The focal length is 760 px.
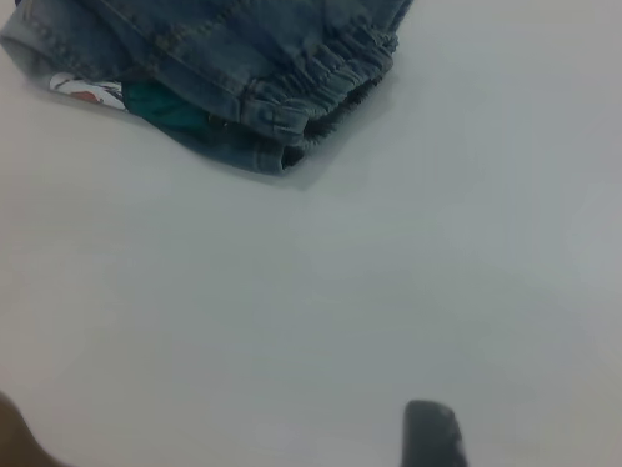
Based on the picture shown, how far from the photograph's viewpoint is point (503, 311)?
46.0 centimetres

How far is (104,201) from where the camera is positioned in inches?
19.85

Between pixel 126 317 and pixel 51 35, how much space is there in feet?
0.691

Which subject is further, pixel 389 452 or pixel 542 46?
pixel 542 46

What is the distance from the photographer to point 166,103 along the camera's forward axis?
530 mm

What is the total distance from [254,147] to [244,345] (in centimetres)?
14.0

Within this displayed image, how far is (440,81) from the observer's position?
0.569 m

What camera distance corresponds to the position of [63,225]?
494mm

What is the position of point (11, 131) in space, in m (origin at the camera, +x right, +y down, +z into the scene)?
(-0.208, -0.071, 0.538)

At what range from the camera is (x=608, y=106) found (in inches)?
21.86

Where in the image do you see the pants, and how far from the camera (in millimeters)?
[207, 44], 507 millimeters

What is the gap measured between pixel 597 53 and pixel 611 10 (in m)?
0.051

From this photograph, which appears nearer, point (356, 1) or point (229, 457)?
point (229, 457)

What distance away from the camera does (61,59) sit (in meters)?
0.533

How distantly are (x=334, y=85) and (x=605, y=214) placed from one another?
19.9cm

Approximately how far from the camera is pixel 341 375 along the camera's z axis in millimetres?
435

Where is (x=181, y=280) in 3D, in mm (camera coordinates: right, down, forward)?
(-80, 29, 470)
